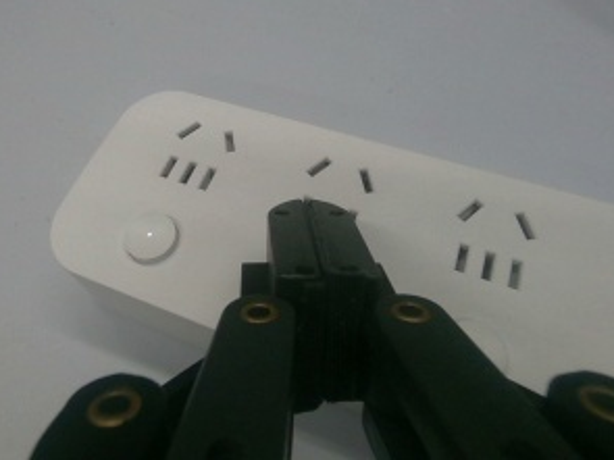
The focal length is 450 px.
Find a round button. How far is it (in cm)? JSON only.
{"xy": [150, 234], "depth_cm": 12.3}
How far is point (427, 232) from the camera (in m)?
0.119
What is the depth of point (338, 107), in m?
0.183
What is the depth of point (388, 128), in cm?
17.7
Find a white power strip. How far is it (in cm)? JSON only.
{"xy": [558, 271], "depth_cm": 11.1}
